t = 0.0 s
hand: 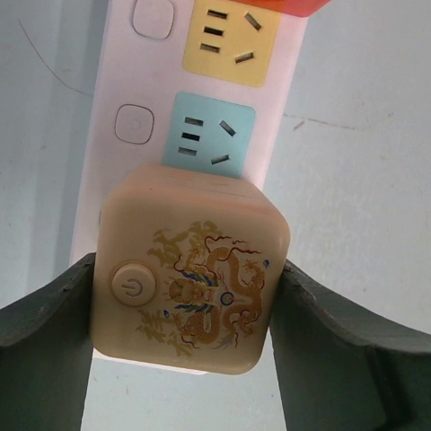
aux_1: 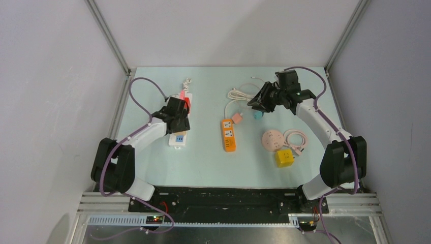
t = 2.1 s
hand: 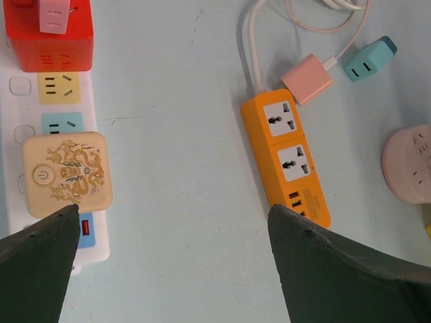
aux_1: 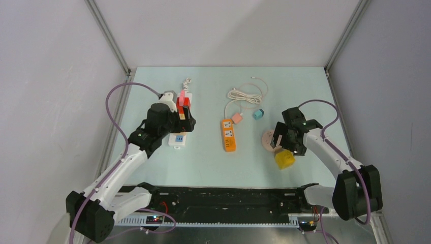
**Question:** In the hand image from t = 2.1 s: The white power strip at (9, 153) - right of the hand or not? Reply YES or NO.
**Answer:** NO

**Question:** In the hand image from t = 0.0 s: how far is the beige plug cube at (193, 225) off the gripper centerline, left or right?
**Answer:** Probably 0.1 inches to the right.

